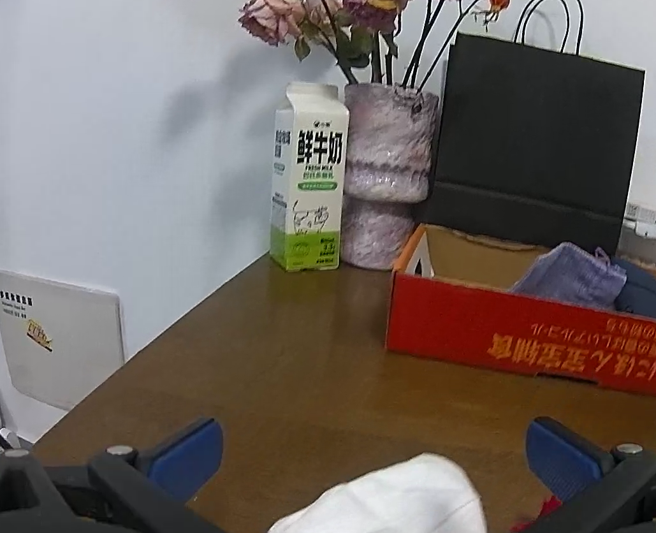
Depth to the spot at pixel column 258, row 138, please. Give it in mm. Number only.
738

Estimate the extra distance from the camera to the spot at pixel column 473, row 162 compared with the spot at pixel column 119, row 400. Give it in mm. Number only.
270

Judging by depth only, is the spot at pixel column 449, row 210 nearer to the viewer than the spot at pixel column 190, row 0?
yes

